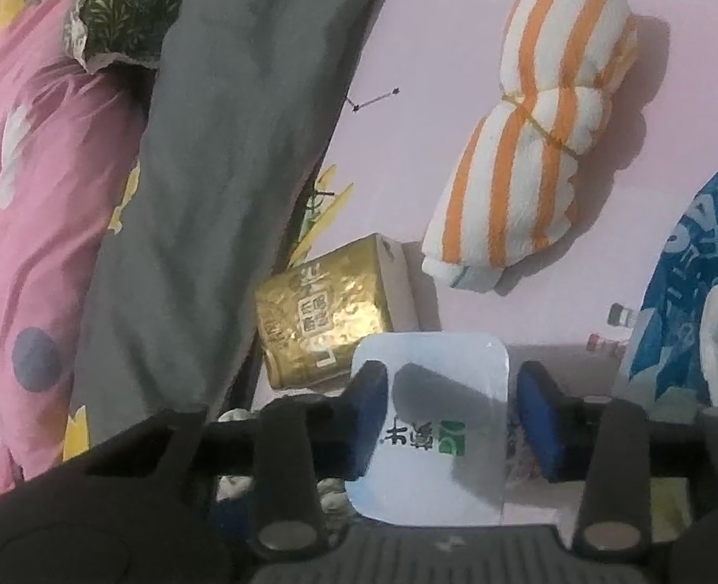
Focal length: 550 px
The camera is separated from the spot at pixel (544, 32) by seventeen centimetres.
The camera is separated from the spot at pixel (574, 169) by eighteen centimetres.
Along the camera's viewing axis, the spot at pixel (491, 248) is twenty centimetres out.
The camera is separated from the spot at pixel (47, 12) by fifty-seven centimetres.
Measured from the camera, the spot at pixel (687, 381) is thirteen centimetres away.
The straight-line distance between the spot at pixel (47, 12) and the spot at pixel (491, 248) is sixty-nine centimetres.
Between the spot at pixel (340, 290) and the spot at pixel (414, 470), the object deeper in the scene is the spot at pixel (340, 290).
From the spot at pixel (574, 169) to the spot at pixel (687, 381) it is nine centimetres.
